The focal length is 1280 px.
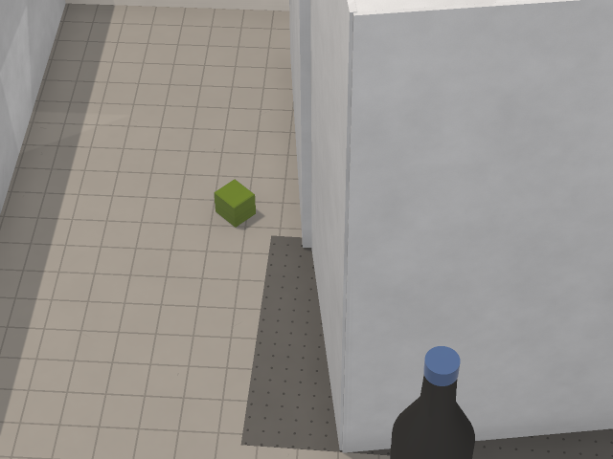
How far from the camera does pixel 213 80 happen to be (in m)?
1.788

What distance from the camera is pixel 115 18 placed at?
1.884 meters

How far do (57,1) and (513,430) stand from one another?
0.938m

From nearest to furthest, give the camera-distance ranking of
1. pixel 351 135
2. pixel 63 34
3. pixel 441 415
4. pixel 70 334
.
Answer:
pixel 351 135, pixel 441 415, pixel 70 334, pixel 63 34

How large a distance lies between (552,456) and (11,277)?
66.9 cm

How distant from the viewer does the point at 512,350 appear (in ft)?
4.161

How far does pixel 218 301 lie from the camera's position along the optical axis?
1518 millimetres

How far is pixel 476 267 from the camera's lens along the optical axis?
1168 mm

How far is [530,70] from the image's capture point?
99.8cm

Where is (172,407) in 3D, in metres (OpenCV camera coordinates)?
(-0.148, 0.198, 1.416)

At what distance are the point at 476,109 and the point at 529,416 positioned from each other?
1.502 feet

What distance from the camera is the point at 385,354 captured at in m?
1.252

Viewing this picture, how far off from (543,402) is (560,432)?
67 mm

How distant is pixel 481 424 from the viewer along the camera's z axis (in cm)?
136.0

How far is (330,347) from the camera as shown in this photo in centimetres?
138.6

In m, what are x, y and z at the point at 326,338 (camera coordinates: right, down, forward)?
(0.022, 0.124, 1.448)

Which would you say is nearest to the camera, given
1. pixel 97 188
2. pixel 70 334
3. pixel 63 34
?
pixel 70 334

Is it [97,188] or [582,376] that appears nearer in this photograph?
[582,376]

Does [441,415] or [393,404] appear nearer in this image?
[441,415]

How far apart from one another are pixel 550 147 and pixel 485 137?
0.059 m

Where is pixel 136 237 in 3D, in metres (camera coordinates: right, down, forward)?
(-0.211, 0.010, 1.589)

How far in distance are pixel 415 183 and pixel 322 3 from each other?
20.2 cm

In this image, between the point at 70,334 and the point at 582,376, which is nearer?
the point at 582,376
